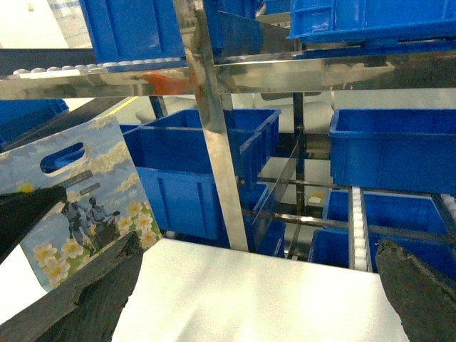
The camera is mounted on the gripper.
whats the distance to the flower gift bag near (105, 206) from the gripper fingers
Distance is 24.6 cm.
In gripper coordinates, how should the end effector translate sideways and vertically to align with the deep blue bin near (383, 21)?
It's 13.2 cm right and 6.2 cm up.
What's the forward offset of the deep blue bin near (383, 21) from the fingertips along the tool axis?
Close to 23.7 cm.
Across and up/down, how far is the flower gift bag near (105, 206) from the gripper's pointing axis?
It's 14.6 cm left and 10.8 cm down.
